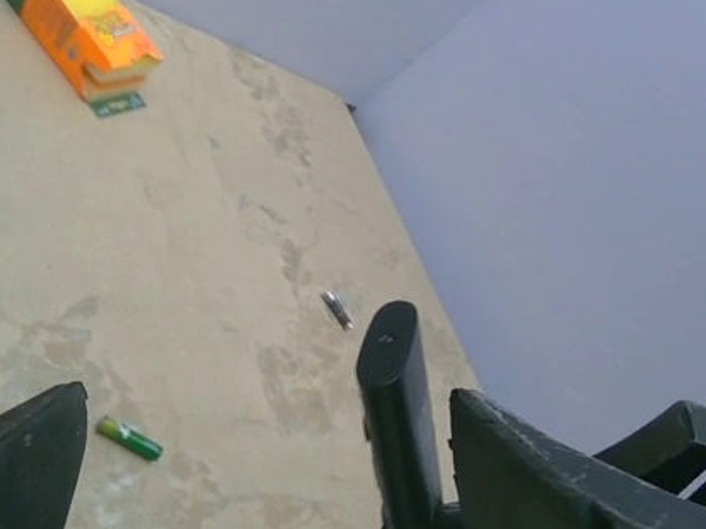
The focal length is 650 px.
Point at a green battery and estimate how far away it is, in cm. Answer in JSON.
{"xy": [111, 427], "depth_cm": 39.8}
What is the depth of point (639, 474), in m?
0.207
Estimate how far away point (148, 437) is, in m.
0.423
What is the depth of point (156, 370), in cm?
45.7
